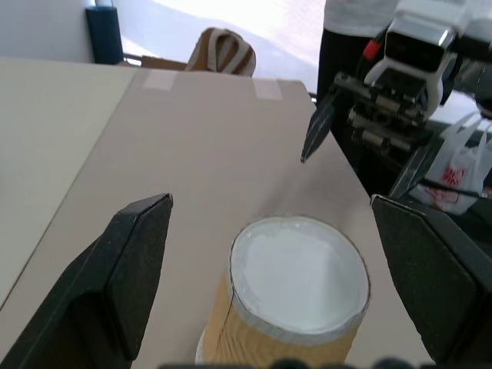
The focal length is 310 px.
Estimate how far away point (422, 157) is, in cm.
21.0
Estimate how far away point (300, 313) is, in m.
0.102
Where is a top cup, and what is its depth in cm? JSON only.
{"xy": [296, 295], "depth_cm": 10.7}
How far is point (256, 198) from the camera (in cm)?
36.2
